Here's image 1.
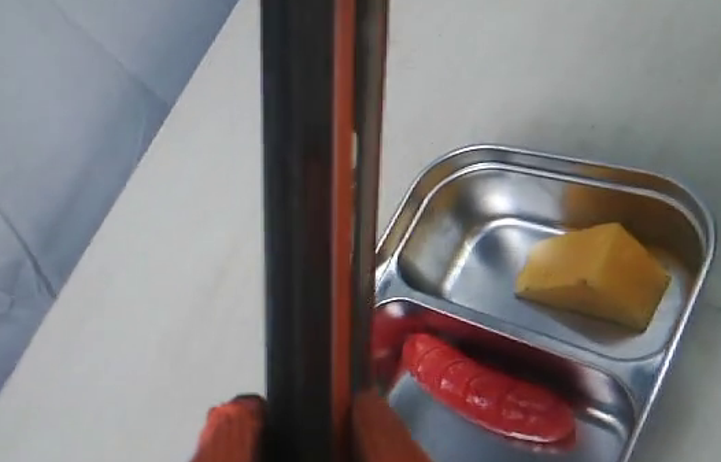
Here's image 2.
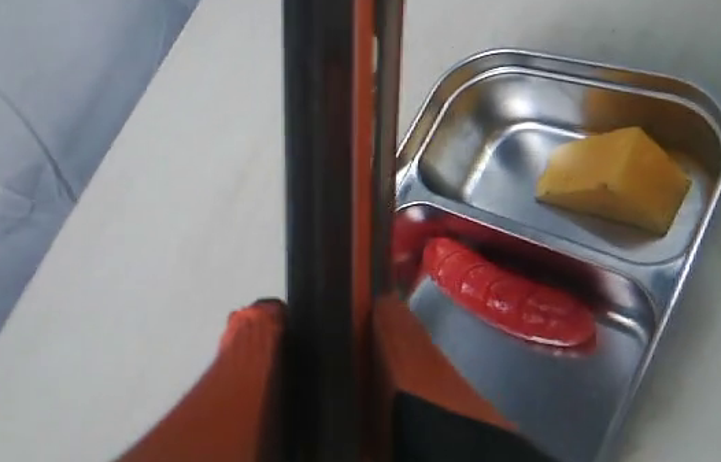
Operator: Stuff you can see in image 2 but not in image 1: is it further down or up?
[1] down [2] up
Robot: [1]
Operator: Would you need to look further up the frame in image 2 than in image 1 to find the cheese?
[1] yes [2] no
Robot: [1]
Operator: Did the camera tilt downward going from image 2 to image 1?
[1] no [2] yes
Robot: [1]
